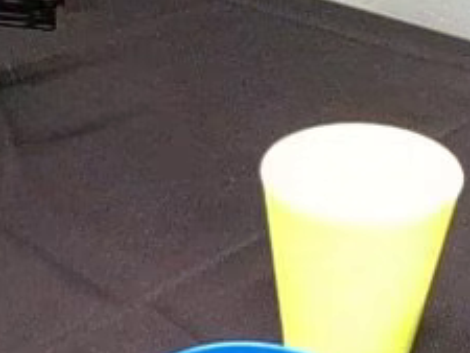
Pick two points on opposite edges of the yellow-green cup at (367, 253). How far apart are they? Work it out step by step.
Physical span ≈ 5.4 cm
Edge pixels: (269, 223), (432, 274)
Span in the image = √((432 - 269)² + (274 - 223)²) = 171 px
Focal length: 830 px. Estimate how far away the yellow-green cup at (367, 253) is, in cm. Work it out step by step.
Depth = focal length × physical span / span in the image = 830 × 5.4 / 171 = 26.2 cm
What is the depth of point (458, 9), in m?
0.861
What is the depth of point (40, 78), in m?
0.553
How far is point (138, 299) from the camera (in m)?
0.350
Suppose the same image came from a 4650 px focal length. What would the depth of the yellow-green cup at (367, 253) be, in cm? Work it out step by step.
Depth = focal length × physical span / span in the image = 4650 × 5.4 / 171 = 146.8 cm
